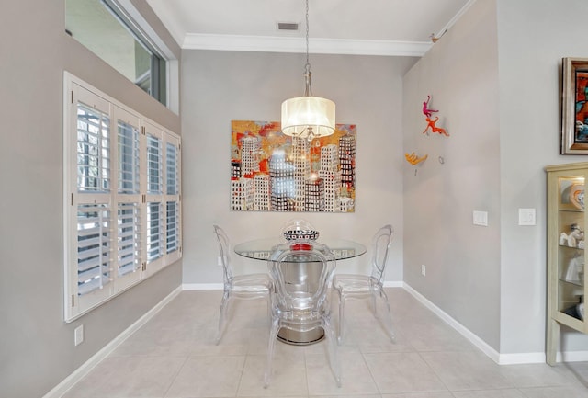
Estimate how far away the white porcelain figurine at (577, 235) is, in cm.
183.9
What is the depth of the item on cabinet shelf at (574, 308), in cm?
184.8
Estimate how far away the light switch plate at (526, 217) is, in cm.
199.8
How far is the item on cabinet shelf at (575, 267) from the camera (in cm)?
186.5
